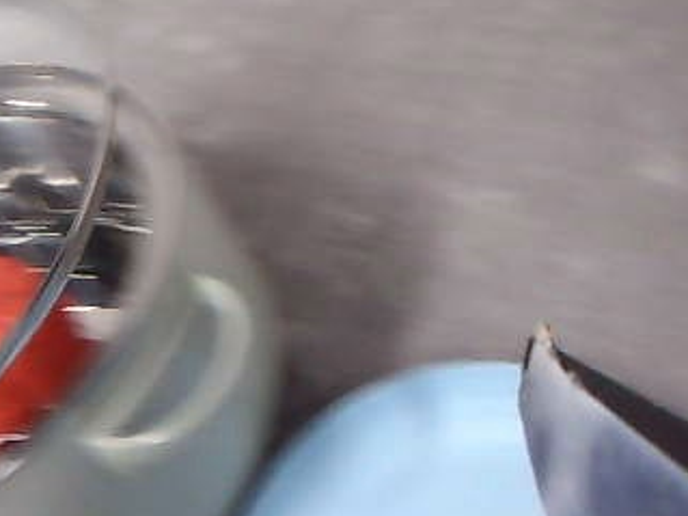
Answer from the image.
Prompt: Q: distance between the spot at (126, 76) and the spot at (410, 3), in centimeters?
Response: The distance is about 19.7 cm.

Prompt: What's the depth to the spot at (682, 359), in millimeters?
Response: Approximately 416 mm.

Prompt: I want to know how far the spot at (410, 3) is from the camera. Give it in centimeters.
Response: I'd say 60.3 cm.

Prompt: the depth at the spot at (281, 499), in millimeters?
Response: 405 mm, roughly.

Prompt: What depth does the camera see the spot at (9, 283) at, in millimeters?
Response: The camera is 397 mm from the spot at (9, 283).

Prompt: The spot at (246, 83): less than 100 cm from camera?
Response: Yes.

